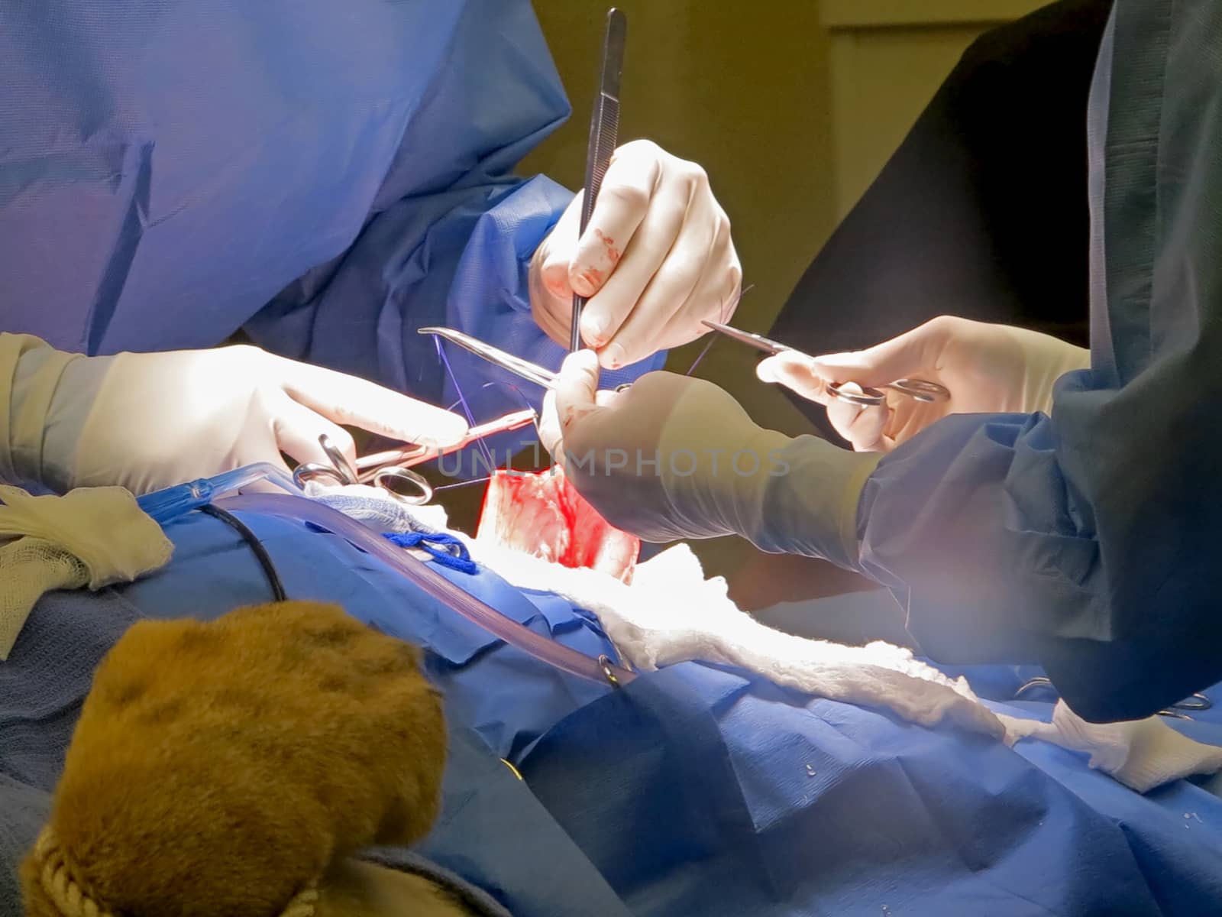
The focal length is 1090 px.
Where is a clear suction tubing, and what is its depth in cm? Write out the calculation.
Pixel: (376, 549)
Edge pixels: (150, 494), (633, 678)
Span in the image = √((633 - 150)² + (678 - 494)²) = 517 px
Actual span ≈ 27.3 cm
Distance from the camera = focal length × actual span / span in the image = 1090 × 27.3 / 517 = 57.6 cm
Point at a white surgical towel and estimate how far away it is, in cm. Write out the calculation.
Pixel: (738, 639)
Edge pixels: (470, 550), (999, 723)
Span in the image = √((999 - 470)² + (723 - 550)²) = 557 px
Actual span ≈ 30.6 cm
Distance from the camera = focal length × actual span / span in the image = 1090 × 30.6 / 557 = 59.9 cm
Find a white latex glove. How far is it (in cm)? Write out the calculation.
Pixel: (700, 466)
Edge pixels: (544, 413), (855, 517)
Span in the image = √((855 - 544)² + (517 - 413)²) = 328 px
Actual span ≈ 17.1 cm
Distance from the camera = focal length × actual span / span in the image = 1090 × 17.1 / 328 = 56.8 cm
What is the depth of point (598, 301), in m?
0.728
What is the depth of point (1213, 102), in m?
0.356
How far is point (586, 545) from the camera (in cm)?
77.9
